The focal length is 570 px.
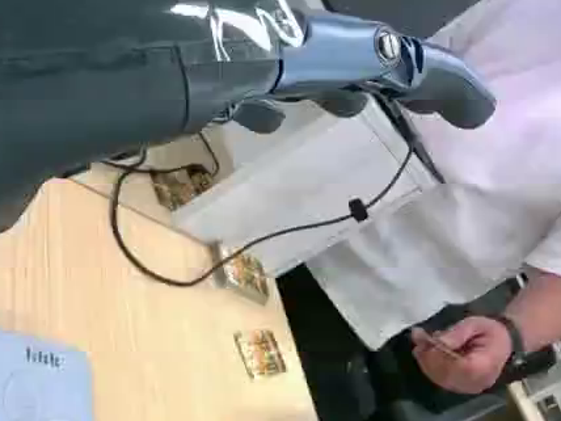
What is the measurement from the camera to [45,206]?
48.6cm

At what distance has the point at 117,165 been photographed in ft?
1.961

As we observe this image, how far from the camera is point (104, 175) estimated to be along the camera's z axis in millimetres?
575

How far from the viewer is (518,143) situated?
697mm

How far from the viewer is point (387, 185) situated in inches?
26.45
